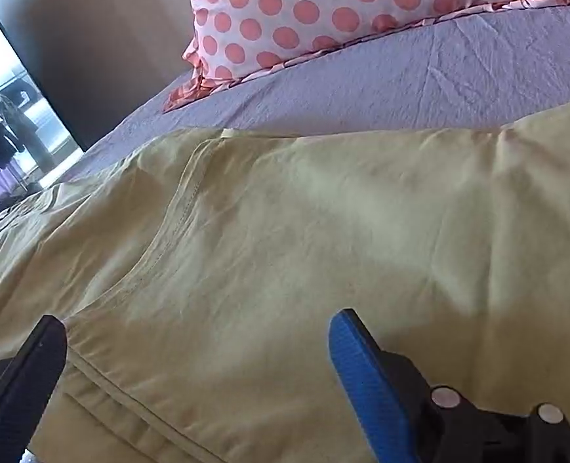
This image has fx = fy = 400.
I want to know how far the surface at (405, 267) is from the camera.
14.9 centimetres

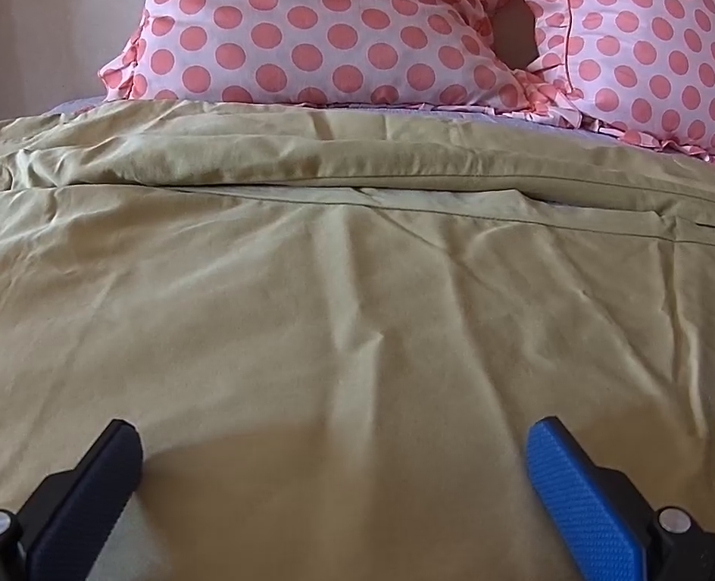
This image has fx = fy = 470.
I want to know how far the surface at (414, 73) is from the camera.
45.4 centimetres

